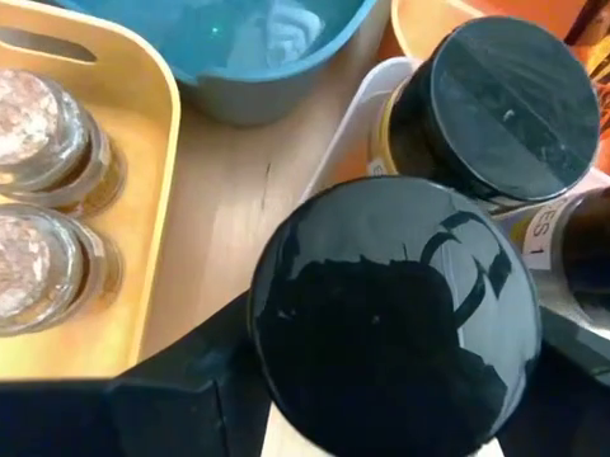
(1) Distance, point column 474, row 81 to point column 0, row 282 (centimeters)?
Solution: I'd say 13.3 cm.
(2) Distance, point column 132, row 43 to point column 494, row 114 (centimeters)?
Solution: I'd say 11.3 cm.
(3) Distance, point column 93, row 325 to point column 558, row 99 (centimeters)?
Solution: I'd say 17.8 cm.
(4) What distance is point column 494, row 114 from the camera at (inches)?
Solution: 3.5 in or so.
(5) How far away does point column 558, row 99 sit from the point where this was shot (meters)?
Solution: Roughly 0.091 m.
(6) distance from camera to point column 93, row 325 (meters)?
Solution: About 0.170 m from the camera.
